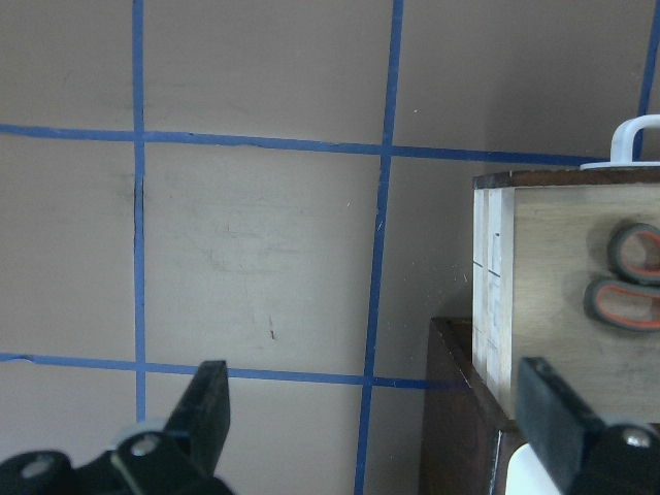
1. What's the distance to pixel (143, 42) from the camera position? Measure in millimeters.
445
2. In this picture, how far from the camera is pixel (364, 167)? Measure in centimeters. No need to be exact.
46
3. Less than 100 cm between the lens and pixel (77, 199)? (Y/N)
Y.
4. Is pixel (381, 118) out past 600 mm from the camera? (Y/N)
N.
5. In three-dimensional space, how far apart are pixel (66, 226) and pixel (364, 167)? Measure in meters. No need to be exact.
0.30
